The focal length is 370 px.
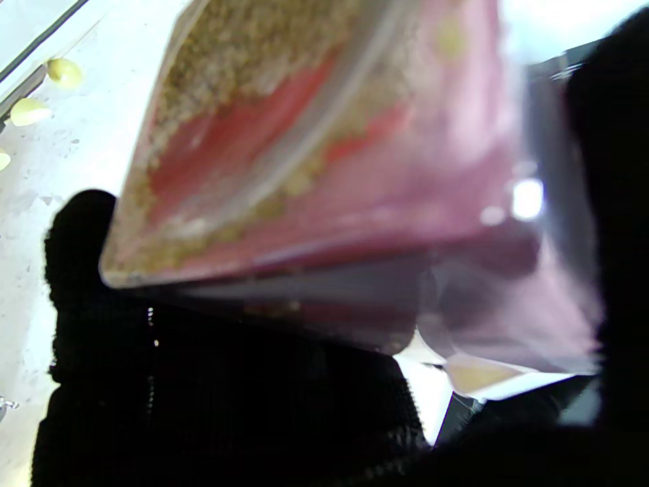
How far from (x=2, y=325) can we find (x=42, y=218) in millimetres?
140

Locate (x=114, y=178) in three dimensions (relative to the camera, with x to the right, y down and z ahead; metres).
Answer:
(-0.301, -0.094, 0.507)

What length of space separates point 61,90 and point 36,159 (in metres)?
0.11

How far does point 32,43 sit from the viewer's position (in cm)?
46.5

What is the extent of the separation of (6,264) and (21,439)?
22.2cm

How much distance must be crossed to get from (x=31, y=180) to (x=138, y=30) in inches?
11.40

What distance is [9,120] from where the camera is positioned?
1.445 ft

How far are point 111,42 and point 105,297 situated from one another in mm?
609

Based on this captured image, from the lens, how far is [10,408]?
42.4 cm

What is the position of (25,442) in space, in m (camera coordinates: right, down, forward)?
(-0.376, 0.251, 0.433)

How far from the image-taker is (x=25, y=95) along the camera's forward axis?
455 mm

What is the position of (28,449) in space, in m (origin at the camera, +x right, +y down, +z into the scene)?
(-0.374, 0.261, 0.436)

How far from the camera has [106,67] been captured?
519mm

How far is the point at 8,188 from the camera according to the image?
1.419 ft

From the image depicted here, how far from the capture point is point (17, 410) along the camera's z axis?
0.43 m

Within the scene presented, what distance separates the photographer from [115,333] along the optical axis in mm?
84

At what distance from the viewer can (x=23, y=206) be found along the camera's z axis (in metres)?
0.44
